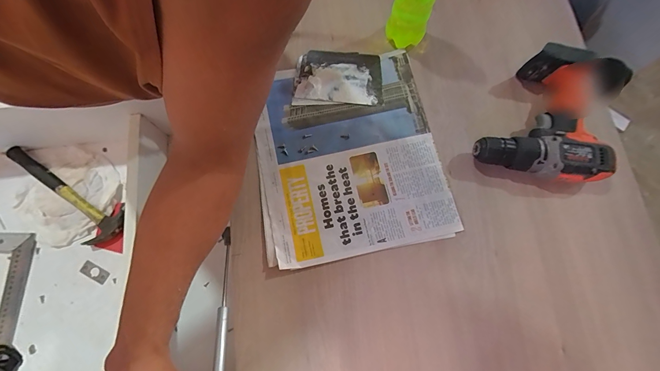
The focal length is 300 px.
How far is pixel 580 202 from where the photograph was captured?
1.464 ft

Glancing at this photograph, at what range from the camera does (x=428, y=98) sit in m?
0.484

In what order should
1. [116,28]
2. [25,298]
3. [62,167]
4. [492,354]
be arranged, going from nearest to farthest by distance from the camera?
1. [116,28]
2. [492,354]
3. [25,298]
4. [62,167]

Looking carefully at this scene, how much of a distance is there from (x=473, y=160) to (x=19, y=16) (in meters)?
0.489

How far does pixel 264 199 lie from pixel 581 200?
470 mm

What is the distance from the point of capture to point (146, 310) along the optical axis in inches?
12.86

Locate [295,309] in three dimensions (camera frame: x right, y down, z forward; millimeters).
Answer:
(-47, 168, 411)

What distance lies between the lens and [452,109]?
48.4 centimetres

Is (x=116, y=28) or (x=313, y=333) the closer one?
(x=116, y=28)

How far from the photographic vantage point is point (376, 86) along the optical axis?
494mm

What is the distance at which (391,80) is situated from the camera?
1.623ft

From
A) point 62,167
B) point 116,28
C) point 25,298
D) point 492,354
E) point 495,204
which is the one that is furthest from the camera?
point 62,167

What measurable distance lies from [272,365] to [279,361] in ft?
0.035

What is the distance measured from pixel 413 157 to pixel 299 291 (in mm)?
258

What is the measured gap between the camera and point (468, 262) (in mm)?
429

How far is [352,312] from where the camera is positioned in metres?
0.412

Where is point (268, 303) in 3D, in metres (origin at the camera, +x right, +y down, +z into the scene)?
(-0.084, 0.162, 0.415)

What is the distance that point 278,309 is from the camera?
412mm

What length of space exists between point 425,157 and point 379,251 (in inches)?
6.34

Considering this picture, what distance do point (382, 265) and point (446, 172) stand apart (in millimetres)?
169

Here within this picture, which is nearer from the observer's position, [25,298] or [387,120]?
[387,120]

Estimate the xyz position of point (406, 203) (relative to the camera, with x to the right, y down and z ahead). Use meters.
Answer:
(0.112, 0.027, 0.444)

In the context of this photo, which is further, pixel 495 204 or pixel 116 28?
pixel 495 204
